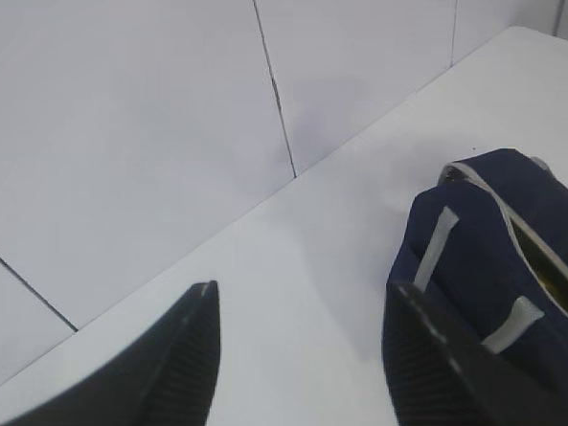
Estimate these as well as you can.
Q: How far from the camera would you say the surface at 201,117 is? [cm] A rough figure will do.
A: 58 centimeters
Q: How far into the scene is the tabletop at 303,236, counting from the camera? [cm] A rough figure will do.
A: 71 centimeters
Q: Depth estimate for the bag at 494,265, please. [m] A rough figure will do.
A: 0.39 meters
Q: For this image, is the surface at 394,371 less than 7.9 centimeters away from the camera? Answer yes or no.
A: No
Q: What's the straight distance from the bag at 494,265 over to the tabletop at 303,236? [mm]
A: 348 millimeters
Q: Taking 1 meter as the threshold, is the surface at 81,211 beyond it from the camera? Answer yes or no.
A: No
